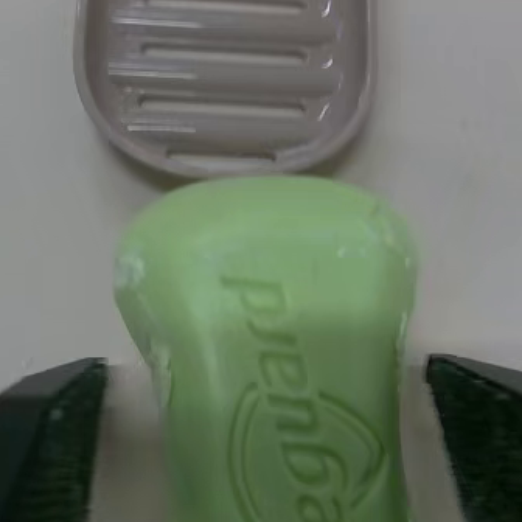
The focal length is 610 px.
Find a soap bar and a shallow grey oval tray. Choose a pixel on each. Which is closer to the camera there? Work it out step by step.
Soap bar: pixel (264, 289), depth ~ 8.4 cm
Shallow grey oval tray: pixel (219, 67), depth ~ 11.1 cm
Comparison: 8.4 < 11.1
Closer: soap bar
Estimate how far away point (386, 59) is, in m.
0.118
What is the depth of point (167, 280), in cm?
8.6
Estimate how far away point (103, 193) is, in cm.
11.0
